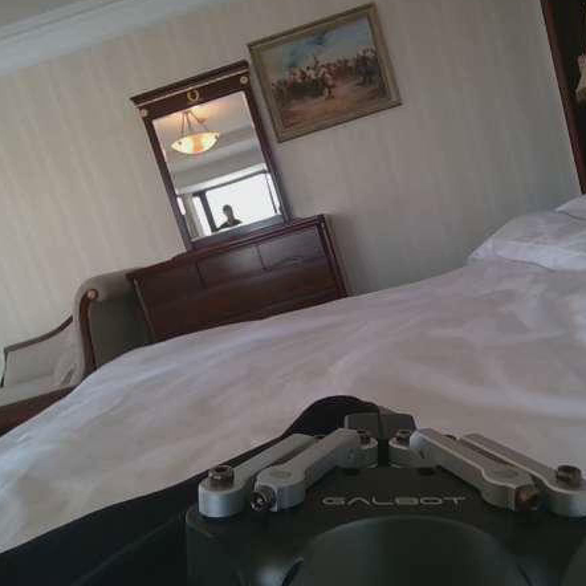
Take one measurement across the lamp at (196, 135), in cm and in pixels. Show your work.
Real size ≈ 22.4 cm
Endpoints: (190, 154), (202, 119)
Apparent size = √((202 - 190)² + (154 - 119)²) = 37 px
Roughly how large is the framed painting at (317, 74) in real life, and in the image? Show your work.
Real size ≈ 78.8 cm
Endpoints: (262, 92), (387, 53)
Apparent size = √((387 - 262)² + (92 - 53)²) = 131 px
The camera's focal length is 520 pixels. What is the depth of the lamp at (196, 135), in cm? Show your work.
Distance from the camera = focal length × real size / apparent size = 520 × 22.4 / 37 = 314.8 cm
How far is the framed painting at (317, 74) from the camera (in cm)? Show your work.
Distance from the camera = focal length × real size / apparent size = 520 × 78.8 / 131 = 312.8 cm
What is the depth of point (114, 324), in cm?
288.0
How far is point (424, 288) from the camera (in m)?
1.193
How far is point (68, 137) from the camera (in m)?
3.219
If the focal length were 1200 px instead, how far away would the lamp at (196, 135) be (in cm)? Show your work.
Distance from the camera = focal length × real size / apparent size = 1200 × 22.4 / 37 = 726.5 cm
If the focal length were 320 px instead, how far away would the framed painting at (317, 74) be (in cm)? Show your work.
Distance from the camera = focal length × real size / apparent size = 320 × 78.8 / 131 = 192.5 cm
